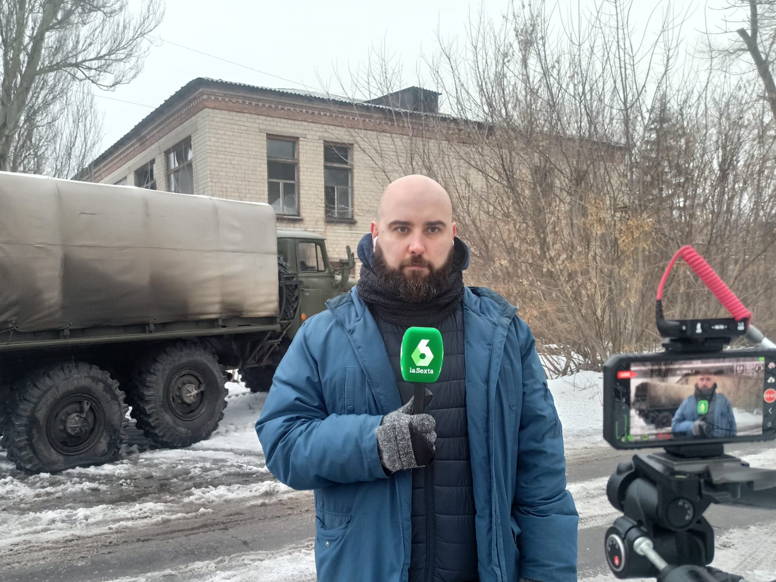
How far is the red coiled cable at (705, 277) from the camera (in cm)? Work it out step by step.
Edges: (657, 290), (751, 314)
True size ≈ 19.7 cm
Size in pixels = sqrt((751 - 657)^2 + (314 - 290)^2) = 97 px
Focal length ≈ 680 px
Distance from the camera = focal length * true size / size in pixels = 680 * 19.7 / 97 = 138.1 cm
